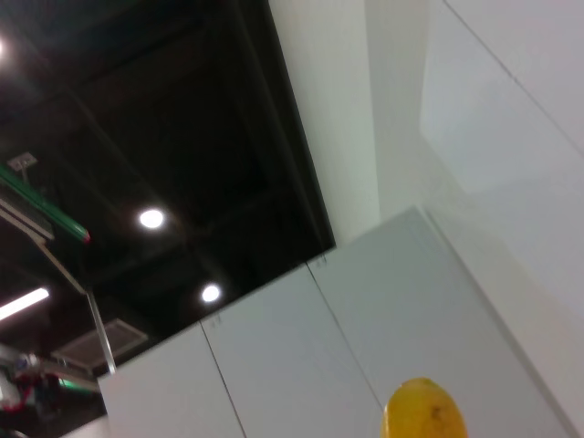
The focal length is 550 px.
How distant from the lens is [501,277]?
1.28m

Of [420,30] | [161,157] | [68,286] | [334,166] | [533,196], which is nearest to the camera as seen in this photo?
[533,196]

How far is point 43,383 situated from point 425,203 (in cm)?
383.8

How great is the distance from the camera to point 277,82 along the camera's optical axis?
293.3 centimetres

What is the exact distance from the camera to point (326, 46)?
1.86 meters

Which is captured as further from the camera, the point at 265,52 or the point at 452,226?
the point at 265,52

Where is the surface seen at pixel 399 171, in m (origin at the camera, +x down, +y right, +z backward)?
(-0.151, 0.302, -1.646)

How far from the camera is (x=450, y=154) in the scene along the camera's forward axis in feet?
3.63

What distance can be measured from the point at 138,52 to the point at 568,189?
2695 mm

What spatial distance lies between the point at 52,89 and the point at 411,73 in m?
2.46

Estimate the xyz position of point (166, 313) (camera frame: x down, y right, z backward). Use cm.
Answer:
(87.2, -124.8, -525.9)

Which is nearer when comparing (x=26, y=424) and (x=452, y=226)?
(x=452, y=226)

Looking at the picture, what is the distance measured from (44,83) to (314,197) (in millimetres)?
1704

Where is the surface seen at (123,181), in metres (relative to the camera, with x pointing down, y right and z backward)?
(-0.274, -1.177, -3.744)

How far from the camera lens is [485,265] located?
4.402 feet

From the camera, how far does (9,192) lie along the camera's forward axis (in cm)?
320.6

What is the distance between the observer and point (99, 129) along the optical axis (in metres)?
3.34

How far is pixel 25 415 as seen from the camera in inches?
175.82

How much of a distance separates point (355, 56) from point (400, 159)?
12.53 inches

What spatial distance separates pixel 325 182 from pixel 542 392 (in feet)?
6.53

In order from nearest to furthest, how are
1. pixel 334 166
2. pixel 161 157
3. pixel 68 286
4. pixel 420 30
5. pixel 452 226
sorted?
pixel 420 30 < pixel 452 226 < pixel 334 166 < pixel 161 157 < pixel 68 286

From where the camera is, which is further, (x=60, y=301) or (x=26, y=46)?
(x=60, y=301)

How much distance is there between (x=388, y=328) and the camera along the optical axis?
150.4 cm
